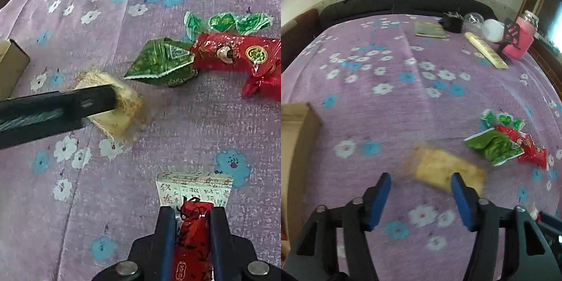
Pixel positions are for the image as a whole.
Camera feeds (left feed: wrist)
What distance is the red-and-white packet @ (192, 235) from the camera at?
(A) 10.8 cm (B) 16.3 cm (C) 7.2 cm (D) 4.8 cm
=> A
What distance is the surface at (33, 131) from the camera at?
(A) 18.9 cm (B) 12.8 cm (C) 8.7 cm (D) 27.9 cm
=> B
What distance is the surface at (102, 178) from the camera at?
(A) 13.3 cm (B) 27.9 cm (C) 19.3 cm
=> C
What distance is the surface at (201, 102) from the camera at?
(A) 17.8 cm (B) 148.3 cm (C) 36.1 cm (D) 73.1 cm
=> A
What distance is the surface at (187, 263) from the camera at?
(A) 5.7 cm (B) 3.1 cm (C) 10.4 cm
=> C
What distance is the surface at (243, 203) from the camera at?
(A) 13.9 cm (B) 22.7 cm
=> A
